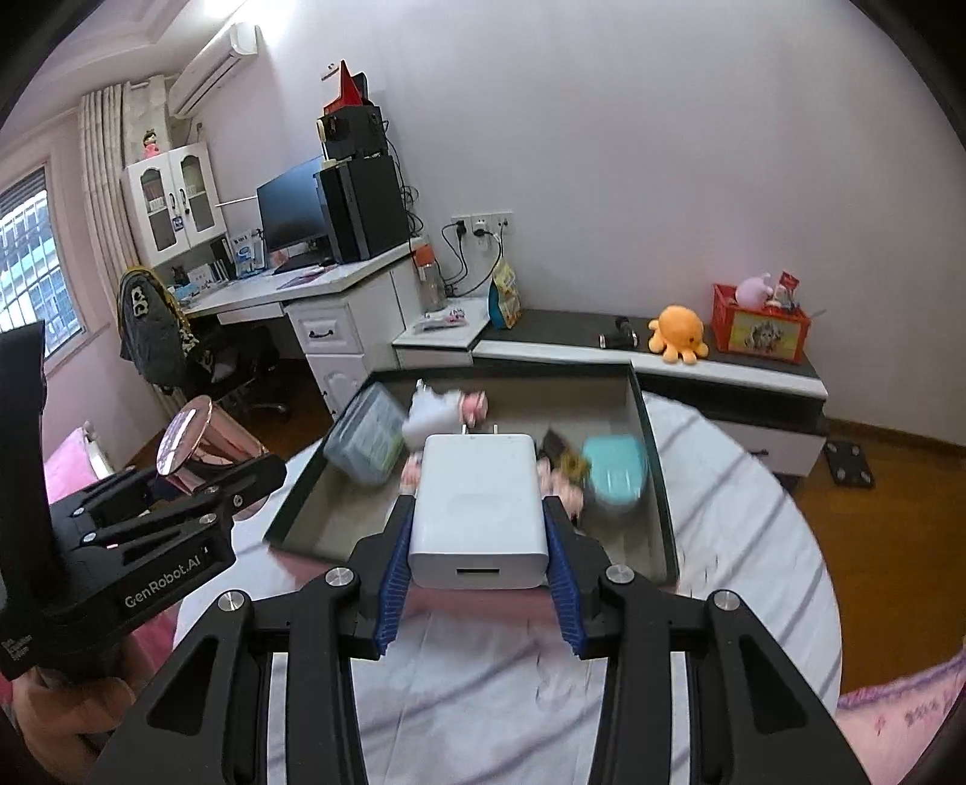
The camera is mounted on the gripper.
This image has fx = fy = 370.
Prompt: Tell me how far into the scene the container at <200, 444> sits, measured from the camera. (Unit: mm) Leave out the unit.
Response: 129

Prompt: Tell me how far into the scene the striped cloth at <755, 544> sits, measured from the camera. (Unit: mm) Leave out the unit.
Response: 217

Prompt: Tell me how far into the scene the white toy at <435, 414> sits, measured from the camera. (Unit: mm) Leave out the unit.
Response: 329

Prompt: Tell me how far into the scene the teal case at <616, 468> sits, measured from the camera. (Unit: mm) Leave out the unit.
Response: 264

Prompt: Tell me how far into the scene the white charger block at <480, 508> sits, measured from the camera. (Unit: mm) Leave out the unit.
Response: 109

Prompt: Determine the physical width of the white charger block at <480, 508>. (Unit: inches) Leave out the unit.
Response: 1.5

